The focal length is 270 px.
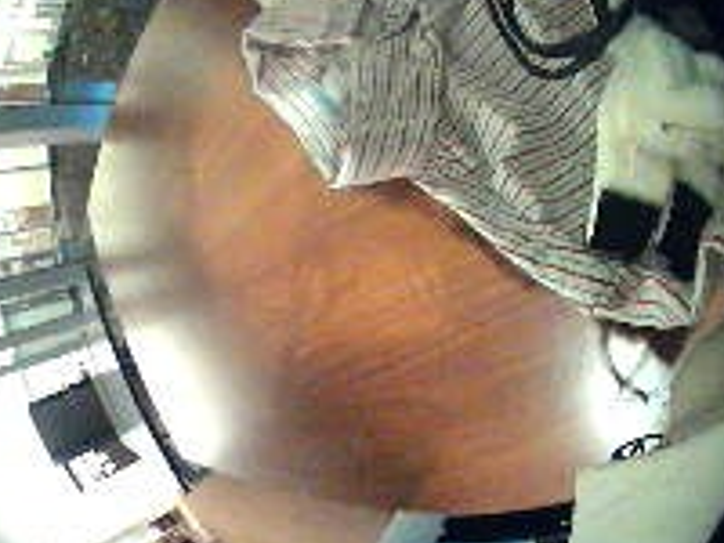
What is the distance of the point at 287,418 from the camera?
211 millimetres

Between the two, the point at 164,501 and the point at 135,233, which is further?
the point at 164,501

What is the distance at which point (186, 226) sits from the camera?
0.735 feet

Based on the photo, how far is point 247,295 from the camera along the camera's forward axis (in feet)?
0.66

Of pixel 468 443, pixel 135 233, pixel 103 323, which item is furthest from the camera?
pixel 103 323

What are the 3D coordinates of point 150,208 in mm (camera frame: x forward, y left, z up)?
(255, 247, 81)

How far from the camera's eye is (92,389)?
259.5 cm

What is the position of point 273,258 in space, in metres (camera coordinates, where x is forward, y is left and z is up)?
(0.182, 0.061, 0.009)

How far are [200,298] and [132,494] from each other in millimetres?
7607

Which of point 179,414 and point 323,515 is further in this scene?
point 323,515

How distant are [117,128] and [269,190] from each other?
0.35 meters

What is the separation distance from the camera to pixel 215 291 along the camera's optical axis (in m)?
0.22

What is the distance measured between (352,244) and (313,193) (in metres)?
0.04

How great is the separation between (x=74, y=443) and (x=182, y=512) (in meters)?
3.69

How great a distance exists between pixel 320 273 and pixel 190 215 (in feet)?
0.50

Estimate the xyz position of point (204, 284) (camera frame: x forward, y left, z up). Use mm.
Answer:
(228, 148, -11)

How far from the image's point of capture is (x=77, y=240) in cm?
137.4

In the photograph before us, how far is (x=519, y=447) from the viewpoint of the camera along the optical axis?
0.427ft

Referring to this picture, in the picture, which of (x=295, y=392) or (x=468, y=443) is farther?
(x=295, y=392)

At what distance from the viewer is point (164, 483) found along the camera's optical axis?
4128mm

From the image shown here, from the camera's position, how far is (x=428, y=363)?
0.15 metres

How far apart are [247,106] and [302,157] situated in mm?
66

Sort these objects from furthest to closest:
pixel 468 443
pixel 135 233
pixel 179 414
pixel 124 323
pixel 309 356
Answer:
pixel 124 323 > pixel 179 414 > pixel 135 233 > pixel 309 356 > pixel 468 443
